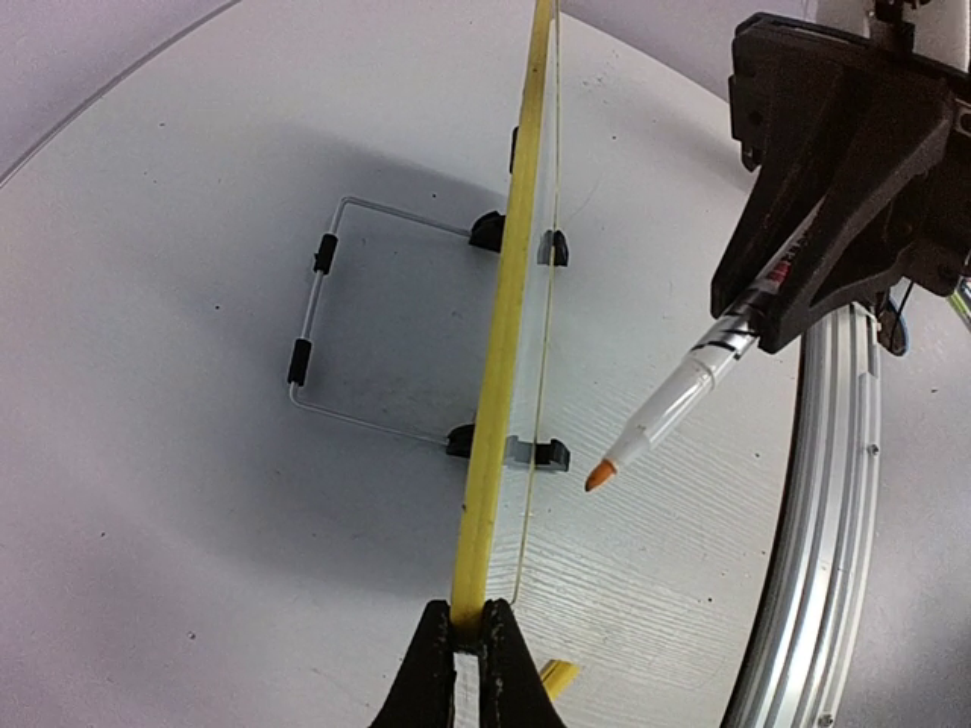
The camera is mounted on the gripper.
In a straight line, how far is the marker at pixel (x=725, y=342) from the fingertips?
My estimate: 3.1 in.

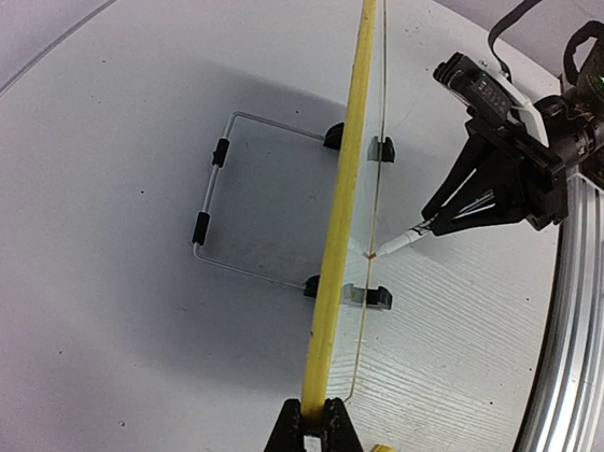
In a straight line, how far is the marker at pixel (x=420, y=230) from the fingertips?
My estimate: 8.2 in.

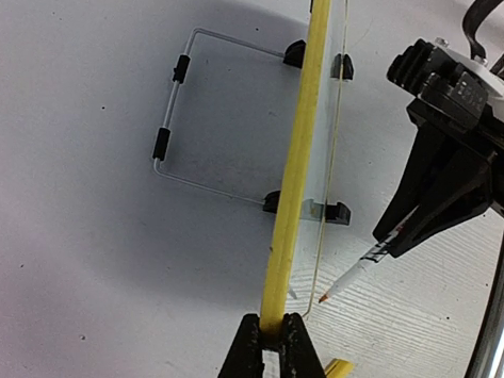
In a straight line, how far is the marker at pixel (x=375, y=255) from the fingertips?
My estimate: 5.5 in.

